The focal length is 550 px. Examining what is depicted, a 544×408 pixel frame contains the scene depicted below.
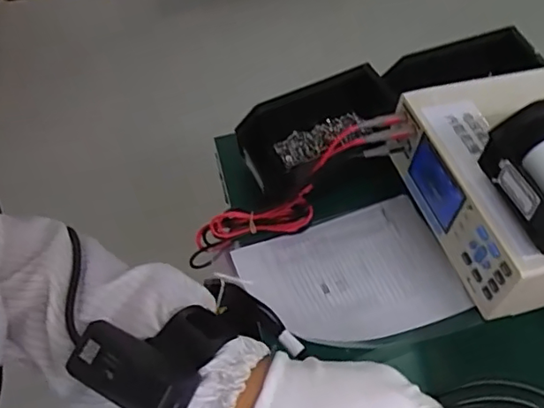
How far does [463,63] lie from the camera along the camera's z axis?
680mm

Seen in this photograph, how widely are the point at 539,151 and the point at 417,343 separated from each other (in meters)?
0.202

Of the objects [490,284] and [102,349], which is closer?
[102,349]

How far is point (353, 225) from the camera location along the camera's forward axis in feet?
1.981

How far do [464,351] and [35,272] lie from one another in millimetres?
380

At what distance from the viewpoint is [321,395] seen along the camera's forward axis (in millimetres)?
299

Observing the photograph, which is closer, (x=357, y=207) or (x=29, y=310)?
(x=29, y=310)

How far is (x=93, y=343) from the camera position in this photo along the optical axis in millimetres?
295

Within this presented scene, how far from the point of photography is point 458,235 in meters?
0.491

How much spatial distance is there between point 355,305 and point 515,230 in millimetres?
173

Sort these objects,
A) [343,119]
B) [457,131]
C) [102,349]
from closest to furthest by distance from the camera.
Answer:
[102,349] → [457,131] → [343,119]

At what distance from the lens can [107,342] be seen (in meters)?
0.294

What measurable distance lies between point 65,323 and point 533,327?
0.406 meters

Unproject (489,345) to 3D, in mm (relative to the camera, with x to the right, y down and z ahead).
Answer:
(201, 131, 511)

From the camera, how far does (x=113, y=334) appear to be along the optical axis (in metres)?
0.301

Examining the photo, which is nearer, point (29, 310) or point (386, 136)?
point (29, 310)

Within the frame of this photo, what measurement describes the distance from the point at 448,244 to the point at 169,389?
327 mm

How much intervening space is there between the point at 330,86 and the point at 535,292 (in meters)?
0.313

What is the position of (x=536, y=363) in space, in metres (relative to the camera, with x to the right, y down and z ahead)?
(0.237, 0.143, 0.496)

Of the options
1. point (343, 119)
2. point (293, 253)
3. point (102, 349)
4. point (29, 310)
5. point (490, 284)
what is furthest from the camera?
point (343, 119)

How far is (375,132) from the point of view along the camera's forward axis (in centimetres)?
53.1

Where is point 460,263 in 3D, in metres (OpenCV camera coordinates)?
(0.169, 0.053, 0.497)

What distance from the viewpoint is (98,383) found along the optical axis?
0.941 feet
